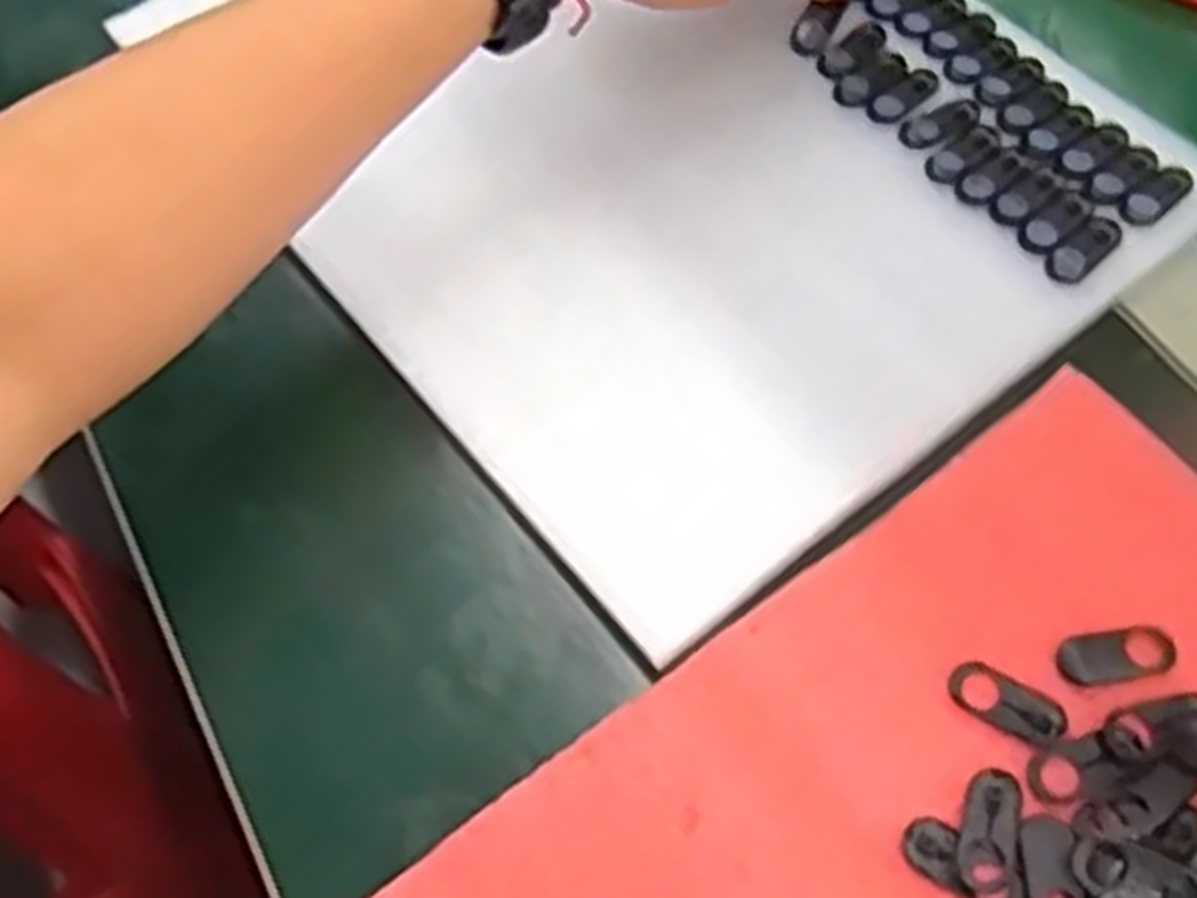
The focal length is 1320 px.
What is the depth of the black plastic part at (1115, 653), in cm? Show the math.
Opposite edges: (1055, 665), (1176, 648)
True size: about 3.3 cm
Size in pixels = sqrt((1176 - 1055)^2 + (665 - 648)^2) = 122 px
Depth = focal length * true size / size in pixels = 1320 * 3.3 / 122 = 35.7 cm
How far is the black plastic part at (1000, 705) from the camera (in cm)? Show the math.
Opposite edges: (949, 675), (1065, 735)
True size: about 3.4 cm
Size in pixels = sqrt((1065 - 949)^2 + (735 - 675)^2) = 131 px
Depth = focal length * true size / size in pixels = 1320 * 3.4 / 131 = 34.3 cm
